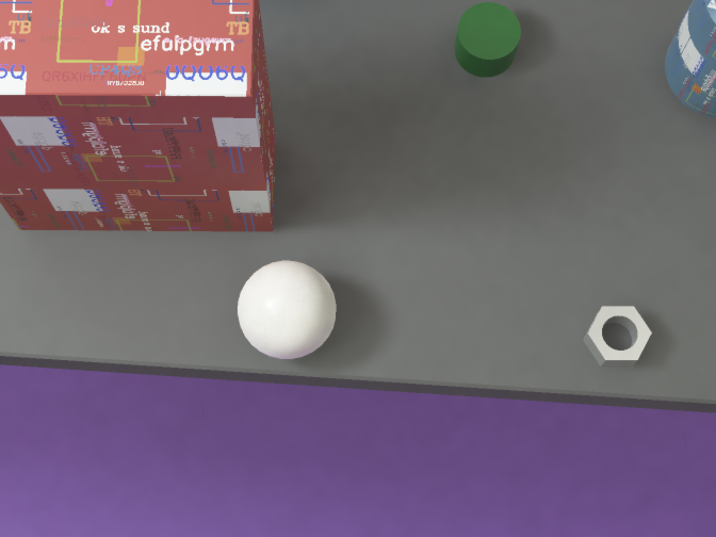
The camera's distance to the nut at 630,323 is greater than its distance to the box at 110,110 by 15.3 cm.
In this image, the depth of the ball at 287,309 is roughly 77.3 cm.
The depth of the cylinder at 487,39 is 85.4 cm.
